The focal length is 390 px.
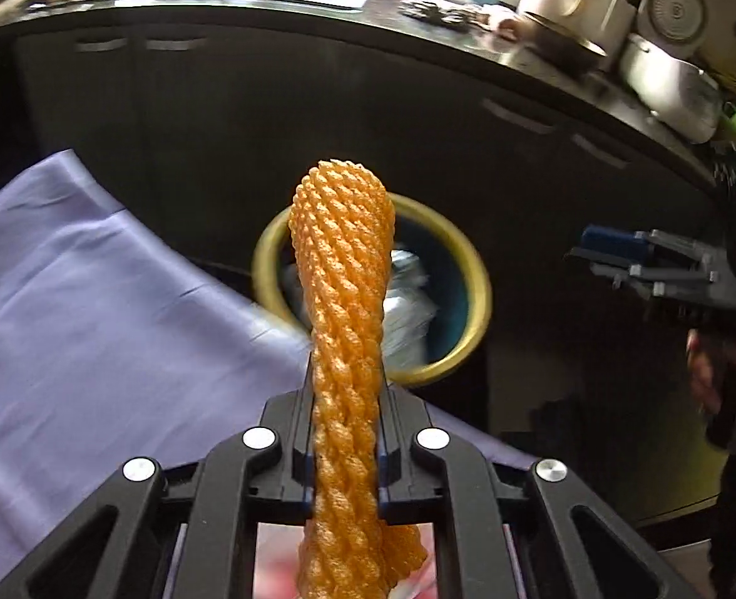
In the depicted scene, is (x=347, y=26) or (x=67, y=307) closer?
(x=67, y=307)

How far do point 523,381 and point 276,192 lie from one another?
878mm

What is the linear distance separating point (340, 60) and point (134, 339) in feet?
1.692

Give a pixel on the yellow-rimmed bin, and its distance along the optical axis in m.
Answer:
(462, 262), 0.415 m

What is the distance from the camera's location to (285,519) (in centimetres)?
6.9

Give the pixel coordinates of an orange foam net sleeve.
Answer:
(343, 324)

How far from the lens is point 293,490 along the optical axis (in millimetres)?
70

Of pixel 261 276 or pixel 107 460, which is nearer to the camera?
pixel 107 460

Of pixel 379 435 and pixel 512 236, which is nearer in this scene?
pixel 379 435

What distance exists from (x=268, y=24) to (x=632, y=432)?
4.382 feet

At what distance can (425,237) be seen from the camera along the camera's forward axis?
44.5 cm

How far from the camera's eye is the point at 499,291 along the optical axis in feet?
3.124

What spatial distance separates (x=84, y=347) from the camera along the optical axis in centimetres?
21.6

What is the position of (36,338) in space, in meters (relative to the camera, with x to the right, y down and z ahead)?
(-0.242, 0.035, 0.205)

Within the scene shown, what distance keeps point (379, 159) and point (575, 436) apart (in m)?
0.965

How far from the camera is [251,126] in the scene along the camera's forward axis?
645 mm

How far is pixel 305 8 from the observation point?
475mm

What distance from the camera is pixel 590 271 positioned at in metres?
0.217

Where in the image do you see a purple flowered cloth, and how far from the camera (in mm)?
(52, 337), 210 mm

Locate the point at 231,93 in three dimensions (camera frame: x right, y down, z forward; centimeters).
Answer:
(-24.2, -36.8, 58.8)
